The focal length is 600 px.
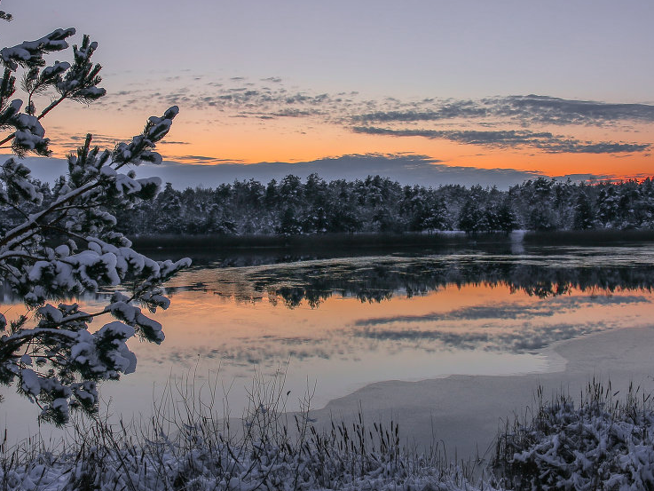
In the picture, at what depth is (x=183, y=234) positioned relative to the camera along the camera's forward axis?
70659mm

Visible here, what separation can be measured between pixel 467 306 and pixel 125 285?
683 inches

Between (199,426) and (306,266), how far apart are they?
2933 centimetres

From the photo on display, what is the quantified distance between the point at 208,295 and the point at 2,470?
17.3m

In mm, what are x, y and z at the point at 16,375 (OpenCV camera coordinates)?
(-1997, 832, 3863)

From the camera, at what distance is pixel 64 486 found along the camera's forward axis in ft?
17.9

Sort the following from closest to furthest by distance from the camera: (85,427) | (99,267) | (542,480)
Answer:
(99,267)
(542,480)
(85,427)

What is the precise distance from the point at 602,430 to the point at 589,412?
810 millimetres

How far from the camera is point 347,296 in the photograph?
2265 cm

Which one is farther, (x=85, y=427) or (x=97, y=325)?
(x=97, y=325)

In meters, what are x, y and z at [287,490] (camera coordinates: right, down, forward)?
(-0.35, 2.16, 5.34)

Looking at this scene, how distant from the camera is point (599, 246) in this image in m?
57.1

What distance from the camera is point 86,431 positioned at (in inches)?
283

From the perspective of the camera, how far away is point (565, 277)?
28373 millimetres

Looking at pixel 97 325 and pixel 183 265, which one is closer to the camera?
pixel 183 265

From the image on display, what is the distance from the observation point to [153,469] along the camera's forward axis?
576cm

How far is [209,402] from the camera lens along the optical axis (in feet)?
31.3

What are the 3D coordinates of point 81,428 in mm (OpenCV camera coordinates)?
(-3303, 2452, 8093)

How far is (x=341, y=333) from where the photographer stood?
15.5 m

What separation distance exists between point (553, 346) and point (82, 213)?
38.0 ft

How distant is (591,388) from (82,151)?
7886mm

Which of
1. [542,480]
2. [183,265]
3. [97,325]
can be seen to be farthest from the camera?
[97,325]

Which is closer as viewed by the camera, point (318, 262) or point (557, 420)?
point (557, 420)
